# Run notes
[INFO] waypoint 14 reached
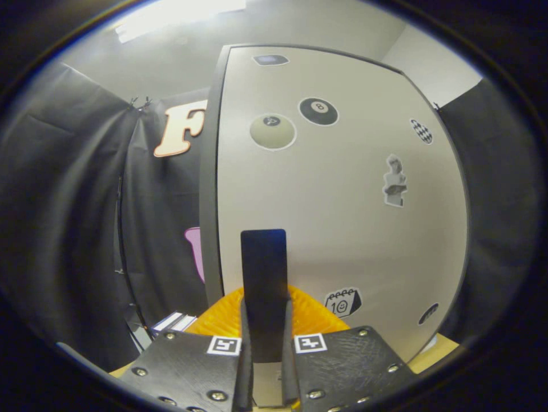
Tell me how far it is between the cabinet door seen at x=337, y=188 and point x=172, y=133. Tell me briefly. Looks like 815 mm.
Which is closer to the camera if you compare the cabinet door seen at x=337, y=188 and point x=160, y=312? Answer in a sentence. The closer one is the cabinet door seen at x=337, y=188.
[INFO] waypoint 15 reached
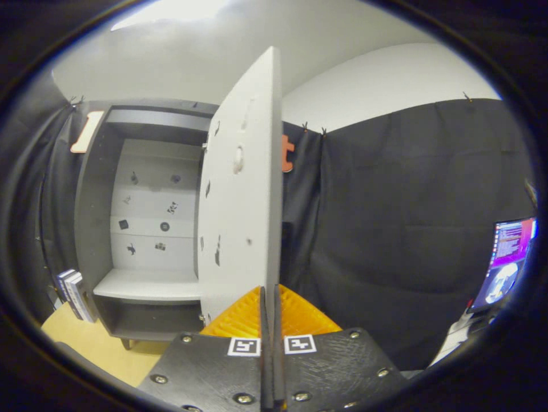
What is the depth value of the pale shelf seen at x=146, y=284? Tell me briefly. 446 mm or so.
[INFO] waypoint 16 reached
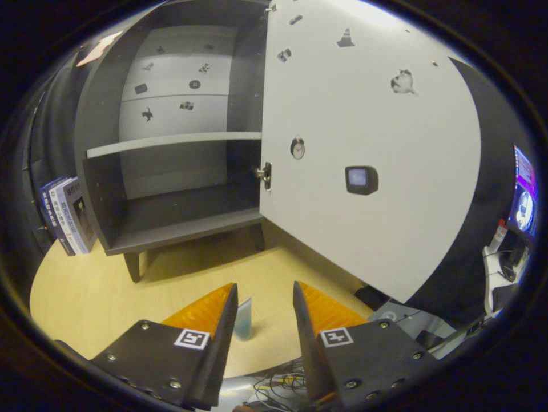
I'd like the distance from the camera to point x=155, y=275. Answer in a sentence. It's about 318 mm away.
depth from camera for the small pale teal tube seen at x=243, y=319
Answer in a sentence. I'd say 190 mm.
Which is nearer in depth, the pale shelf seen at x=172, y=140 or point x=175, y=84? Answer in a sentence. The pale shelf seen at x=172, y=140 is nearer the lens.
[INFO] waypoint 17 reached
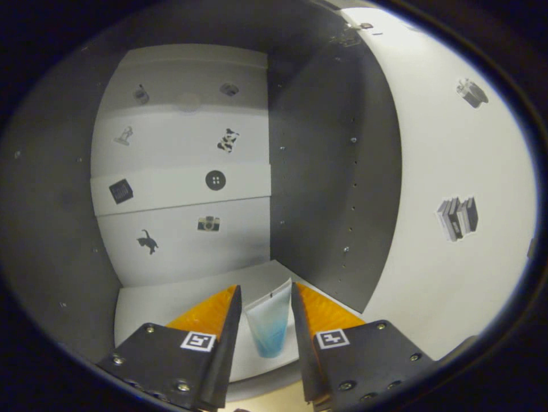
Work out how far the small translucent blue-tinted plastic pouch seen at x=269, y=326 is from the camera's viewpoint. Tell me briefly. 127 mm.
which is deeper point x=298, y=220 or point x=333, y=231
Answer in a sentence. I'd go with point x=298, y=220.
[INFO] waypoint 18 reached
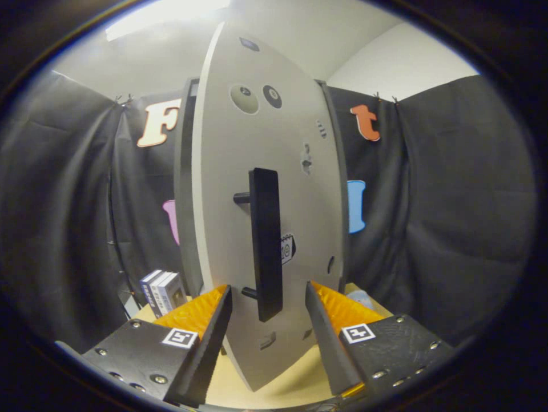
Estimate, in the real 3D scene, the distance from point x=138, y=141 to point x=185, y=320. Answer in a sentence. It comes to 1092 mm.
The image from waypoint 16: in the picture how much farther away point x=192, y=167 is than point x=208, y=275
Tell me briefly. 203 mm, approximately.
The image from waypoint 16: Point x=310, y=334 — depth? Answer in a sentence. That's 71 mm.
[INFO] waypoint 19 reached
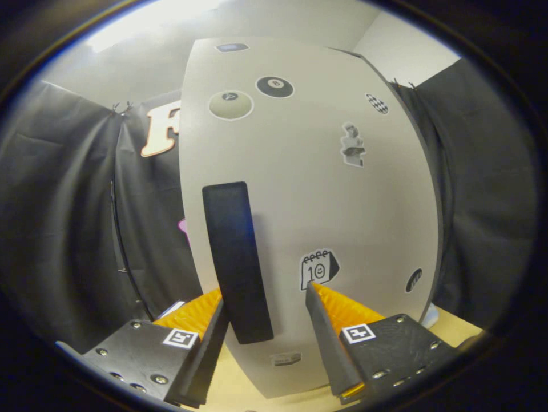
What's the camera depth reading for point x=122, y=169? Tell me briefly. Roughly 671 mm.
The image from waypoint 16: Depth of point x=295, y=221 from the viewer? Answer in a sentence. It's about 311 mm away.
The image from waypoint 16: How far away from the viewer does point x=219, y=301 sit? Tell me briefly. Approximately 105 mm.
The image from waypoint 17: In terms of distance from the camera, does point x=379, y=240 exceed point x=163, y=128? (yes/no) no
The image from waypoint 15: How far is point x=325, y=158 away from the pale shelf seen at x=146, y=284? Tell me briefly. About 1292 mm, straight-line.
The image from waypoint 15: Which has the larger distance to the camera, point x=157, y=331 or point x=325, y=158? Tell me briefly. point x=325, y=158
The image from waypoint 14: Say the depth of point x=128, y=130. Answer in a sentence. It's 675 mm away.
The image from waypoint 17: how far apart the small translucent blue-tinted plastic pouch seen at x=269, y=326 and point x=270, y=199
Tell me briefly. Approximately 311 mm.
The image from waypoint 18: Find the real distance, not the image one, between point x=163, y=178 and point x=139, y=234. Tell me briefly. Roughly 355 mm in a straight line.
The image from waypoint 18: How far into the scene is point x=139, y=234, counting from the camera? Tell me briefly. Looks like 789 mm.
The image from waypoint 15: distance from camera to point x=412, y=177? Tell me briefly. About 694 mm from the camera.
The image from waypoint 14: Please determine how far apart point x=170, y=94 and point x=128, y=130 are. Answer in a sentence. My estimate is 322 mm.
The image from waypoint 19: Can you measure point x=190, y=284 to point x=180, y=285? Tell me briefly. About 48 mm.
